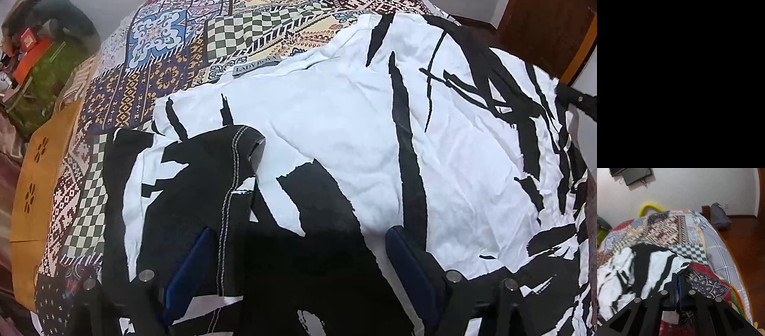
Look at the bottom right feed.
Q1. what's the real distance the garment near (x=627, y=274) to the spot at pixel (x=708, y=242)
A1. 30 centimetres

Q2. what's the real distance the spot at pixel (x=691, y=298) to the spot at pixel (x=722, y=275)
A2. 20 centimetres

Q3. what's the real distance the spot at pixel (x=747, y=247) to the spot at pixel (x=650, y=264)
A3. 123 centimetres

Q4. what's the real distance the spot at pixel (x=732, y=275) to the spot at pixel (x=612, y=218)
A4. 181 centimetres

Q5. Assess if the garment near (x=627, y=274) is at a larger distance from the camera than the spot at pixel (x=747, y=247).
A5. no

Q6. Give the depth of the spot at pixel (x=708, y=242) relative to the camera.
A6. 32 centimetres

